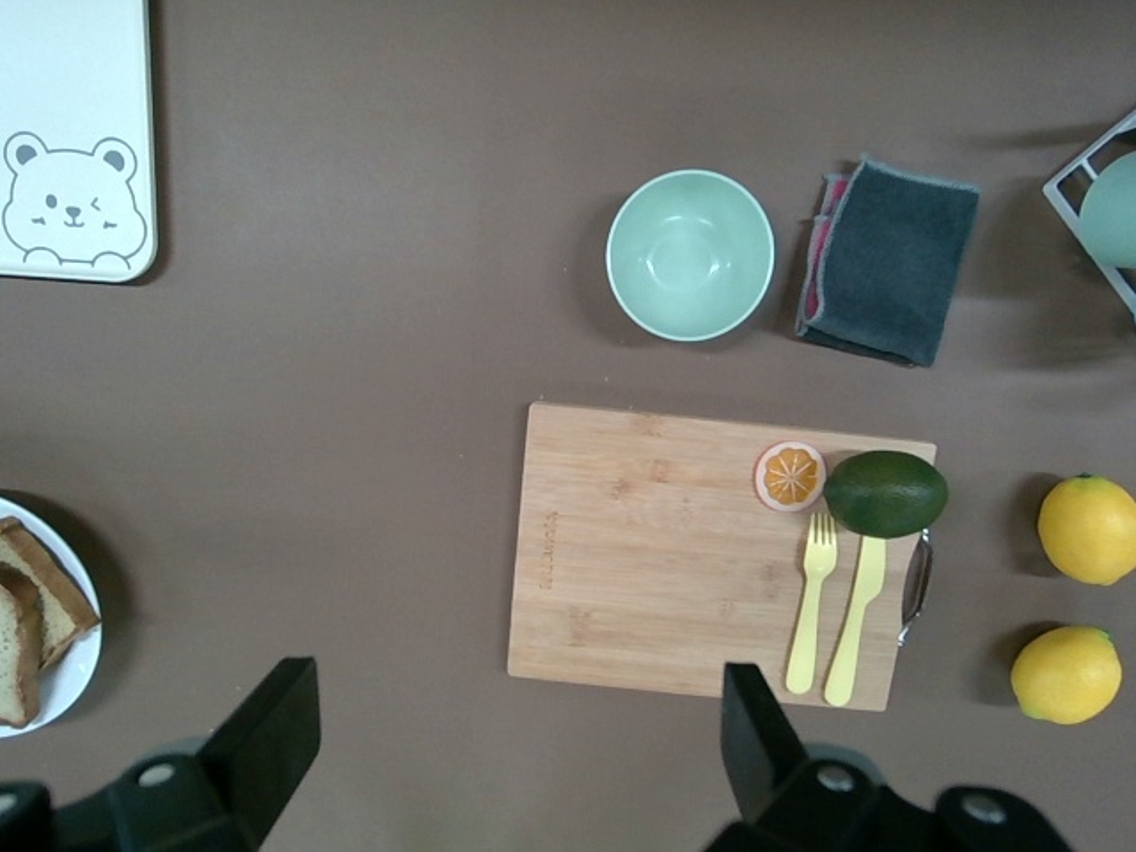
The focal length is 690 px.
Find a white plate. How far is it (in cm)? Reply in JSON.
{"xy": [64, 682], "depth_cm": 58.6}
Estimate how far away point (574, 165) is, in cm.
53.4
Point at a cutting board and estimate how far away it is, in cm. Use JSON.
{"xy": [657, 575], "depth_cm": 57.2}
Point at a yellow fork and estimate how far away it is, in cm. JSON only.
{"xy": [822, 528], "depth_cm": 55.4}
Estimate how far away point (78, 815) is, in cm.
10.3
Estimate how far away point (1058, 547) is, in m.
0.540
